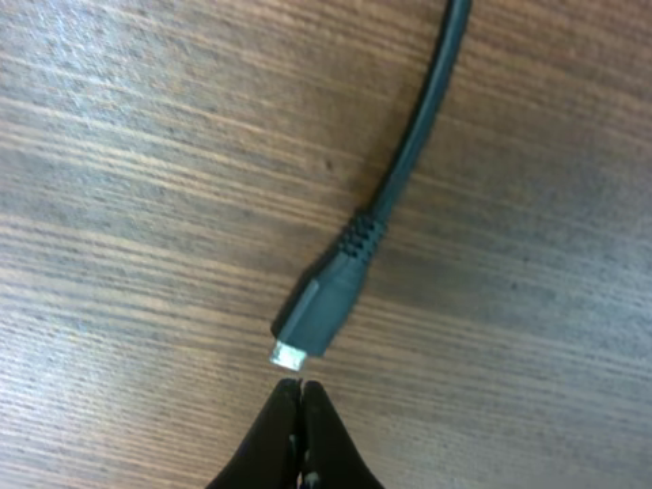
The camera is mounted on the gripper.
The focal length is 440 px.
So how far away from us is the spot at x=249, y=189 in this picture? Looks like 11.1 cm.
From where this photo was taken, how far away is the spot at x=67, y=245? 10.9 cm or so.
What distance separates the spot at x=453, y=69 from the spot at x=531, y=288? Around 6.5 cm, point to point.
